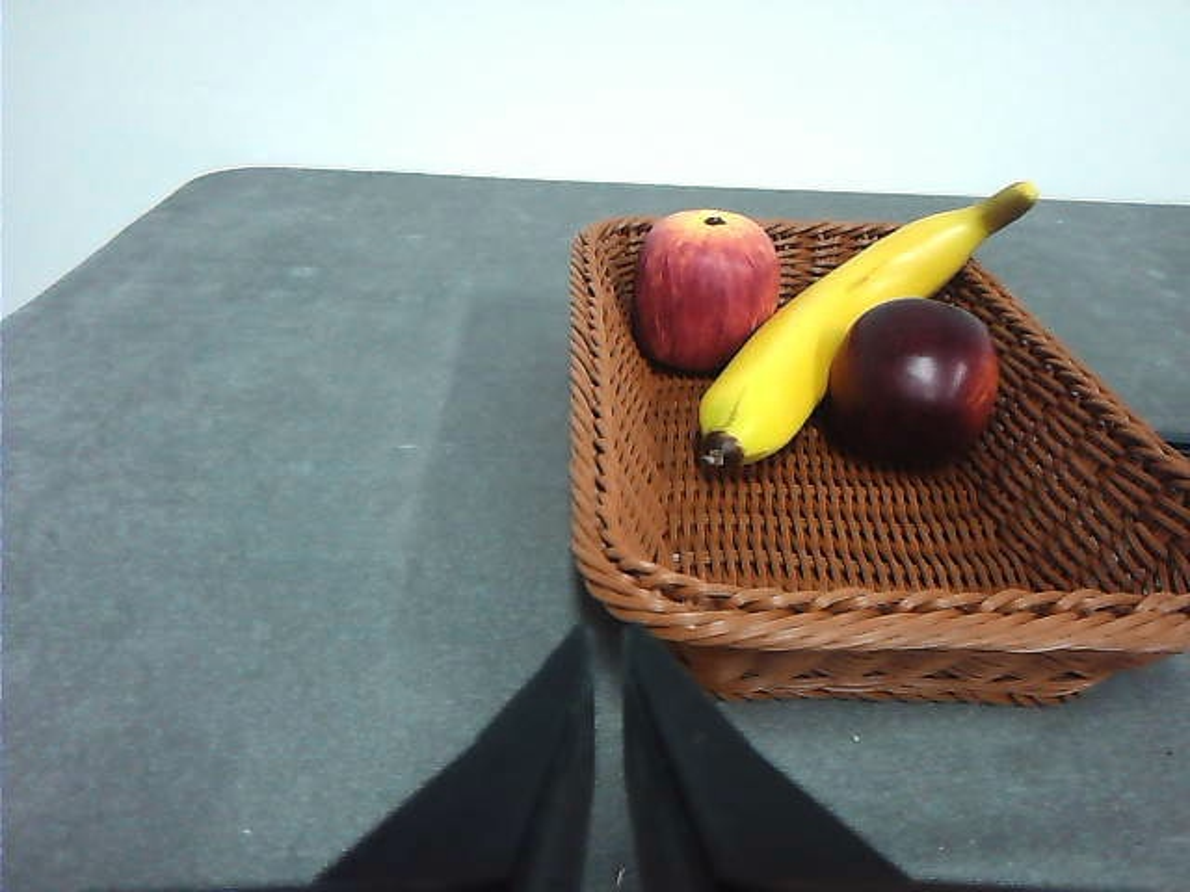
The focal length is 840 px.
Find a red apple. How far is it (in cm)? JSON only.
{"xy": [709, 274], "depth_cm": 36.9}
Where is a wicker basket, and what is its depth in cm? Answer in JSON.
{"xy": [1014, 575], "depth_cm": 30.1}
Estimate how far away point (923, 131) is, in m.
0.69
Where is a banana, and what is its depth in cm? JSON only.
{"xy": [763, 398], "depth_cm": 32.6}
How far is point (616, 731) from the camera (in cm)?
24.6
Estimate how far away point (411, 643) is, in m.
0.27
